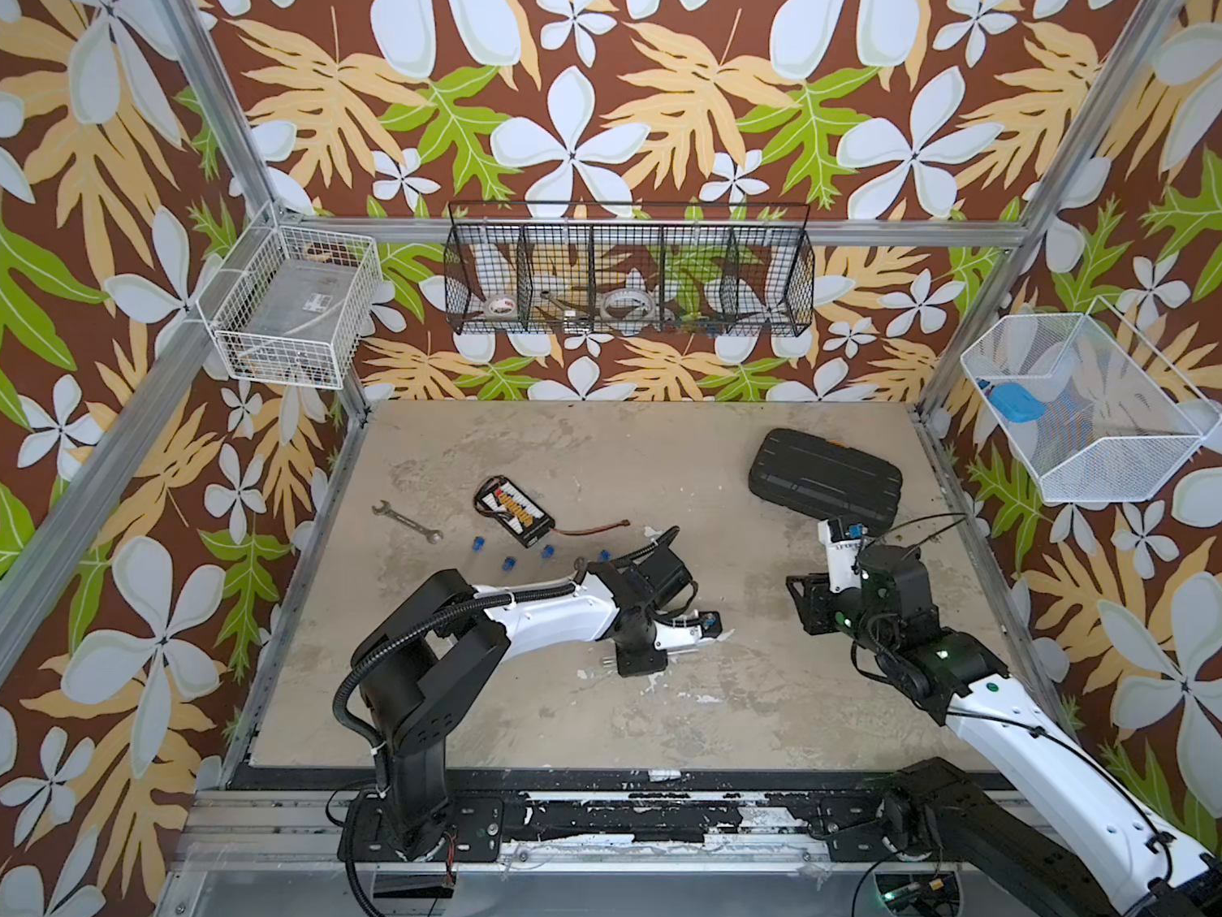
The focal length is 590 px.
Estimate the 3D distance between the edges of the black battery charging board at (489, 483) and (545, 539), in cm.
14.6
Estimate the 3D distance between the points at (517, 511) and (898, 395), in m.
0.835
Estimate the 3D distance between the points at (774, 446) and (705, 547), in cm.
22.8
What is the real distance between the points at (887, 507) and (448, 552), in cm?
74.5
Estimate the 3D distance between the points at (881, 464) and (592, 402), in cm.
57.1
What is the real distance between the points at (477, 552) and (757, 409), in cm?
63.2
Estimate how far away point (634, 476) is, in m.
1.123
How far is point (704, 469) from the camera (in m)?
1.124
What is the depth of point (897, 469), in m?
1.056
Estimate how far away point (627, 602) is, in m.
0.649
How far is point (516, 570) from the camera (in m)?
0.997
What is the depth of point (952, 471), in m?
1.191
